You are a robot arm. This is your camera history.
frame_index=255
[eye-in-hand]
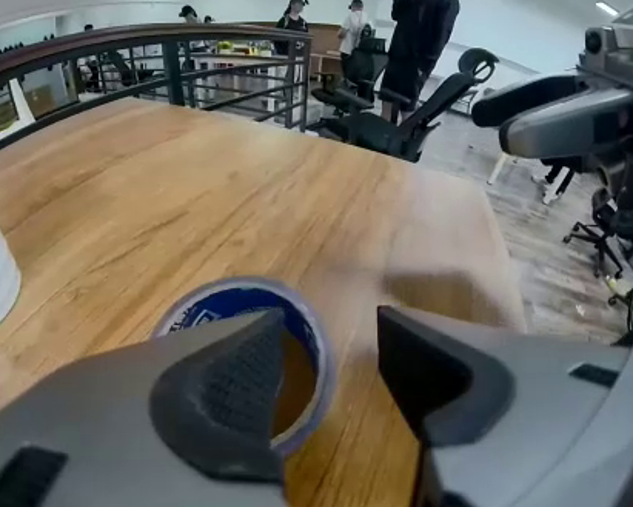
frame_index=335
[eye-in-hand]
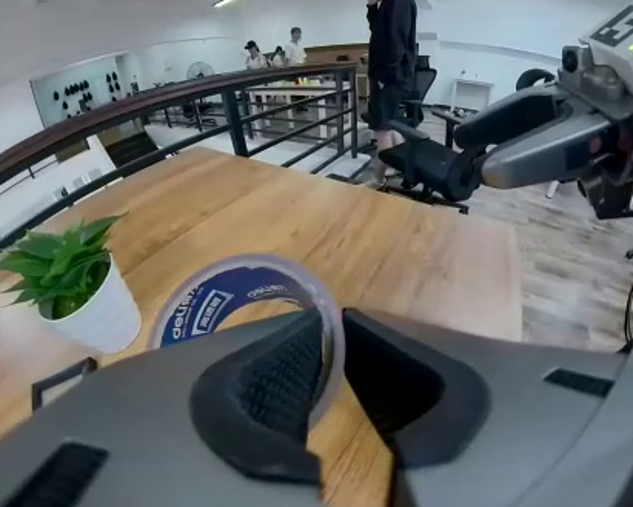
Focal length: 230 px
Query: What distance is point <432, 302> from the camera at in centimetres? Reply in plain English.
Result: The camera is separated from point <432, 302> by 27.8 cm.
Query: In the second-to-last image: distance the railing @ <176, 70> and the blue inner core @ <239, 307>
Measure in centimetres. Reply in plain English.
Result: The vector from the railing @ <176, 70> to the blue inner core @ <239, 307> has a length of 107.1 cm.
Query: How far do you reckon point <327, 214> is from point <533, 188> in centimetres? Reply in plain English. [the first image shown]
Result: Measured in 3D, the distance from point <327, 214> to point <533, 188> is 300.3 cm.
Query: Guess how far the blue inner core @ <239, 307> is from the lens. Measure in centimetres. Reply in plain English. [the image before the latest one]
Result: From where the picture was taken, the blue inner core @ <239, 307> is about 13.5 cm away.
